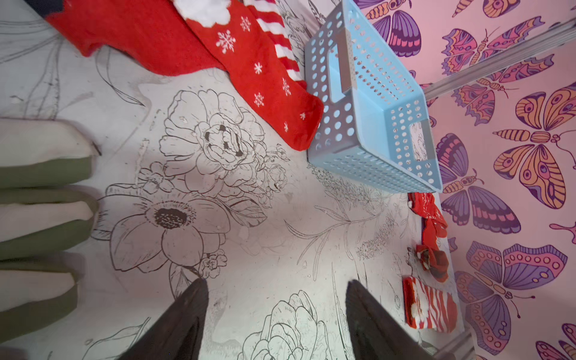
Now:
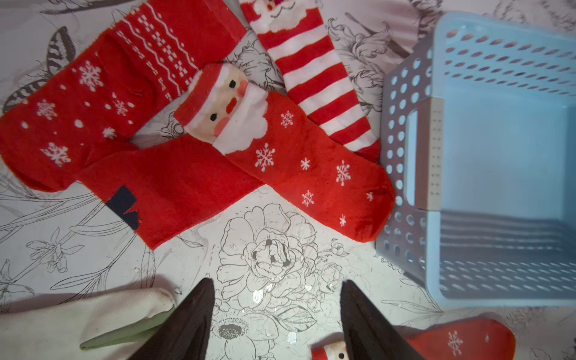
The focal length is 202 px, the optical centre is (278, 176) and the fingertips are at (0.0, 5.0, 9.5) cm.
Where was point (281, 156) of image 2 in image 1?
[239, 50]
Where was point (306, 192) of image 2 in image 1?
[257, 93]
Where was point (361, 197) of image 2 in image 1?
[297, 114]
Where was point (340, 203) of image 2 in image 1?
[284, 111]
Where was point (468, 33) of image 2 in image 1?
[352, 17]
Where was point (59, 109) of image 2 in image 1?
out of view
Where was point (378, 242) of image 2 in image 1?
[310, 150]
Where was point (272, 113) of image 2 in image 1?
[235, 10]
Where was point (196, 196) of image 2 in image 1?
[147, 42]
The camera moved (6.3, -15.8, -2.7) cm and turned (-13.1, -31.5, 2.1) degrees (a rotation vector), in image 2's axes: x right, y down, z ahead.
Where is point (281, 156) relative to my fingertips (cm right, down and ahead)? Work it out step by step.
Same point in image 1: (239, 50)
Lens distortion: small
With the camera's turn undone = (239, 50) rotated by (13.1, 31.5, -2.1) degrees = (351, -35)
Shift in y = -35 - 156 = -191 px
Pixels from centre = -35 - 176 = -211 px
Depth = (focal length * move down - pixels from centre * move ahead) / shift = (202 * (-15.8) - (-211) * (-2.7)) / (-191) = (-3191.6 - 569.7) / (-191) = -3761.3 / (-191) = 19.7 cm
Right of the camera ~ 0.3 cm
Down from the camera ~ -1.8 cm
Offset = (right, down, depth) - fingertips = (0.3, -1.8, 19.7) - (0.0, 5.0, 9.5) = (0.3, -6.8, 10.2) cm
Would the fingertips close on that exact spot? no
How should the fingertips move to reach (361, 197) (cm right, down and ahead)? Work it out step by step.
Same point in image 1: (297, 114)
Lens distortion: small
With the camera's turn undone = (297, 114) rotated by (13.1, 31.5, -2.1) degrees = (437, 29)
Shift in y = 29 - 197 = -168 px
Pixels from centre = 29 - 176 = -147 px
Depth = (focal length * move down - pixels from centre * move ahead) / shift = (202 * (-15.8) - (-147) * (-2.7)) / (-168) = (-3191.6 - 396.9) / (-168) = -3588.5 / (-168) = 21.4 cm
Right of the camera = (x - centre x) * depth / focal length = (361 - 278) * 21.4 / 202 = 8.8 cm
Down from the camera = (y - centre y) * depth / focal length = (197 - 176) * 21.4 / 202 = 2.2 cm
Offset = (right, down, depth) - fingertips = (8.8, 2.2, 21.4) - (0.0, 5.0, 9.5) = (8.8, -2.8, 11.9) cm
Would the fingertips close on that exact spot? no
